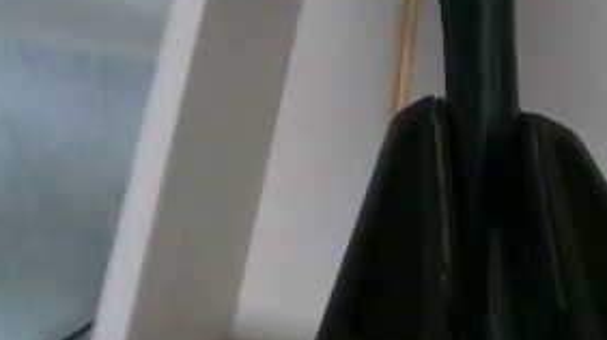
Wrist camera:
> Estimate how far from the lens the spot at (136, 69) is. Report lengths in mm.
929mm
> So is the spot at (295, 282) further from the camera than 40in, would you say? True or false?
false
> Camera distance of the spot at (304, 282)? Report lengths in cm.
47.2cm
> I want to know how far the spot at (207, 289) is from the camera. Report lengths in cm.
42.7cm
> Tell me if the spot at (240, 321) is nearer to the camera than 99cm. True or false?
true
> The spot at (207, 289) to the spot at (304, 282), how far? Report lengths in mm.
72mm
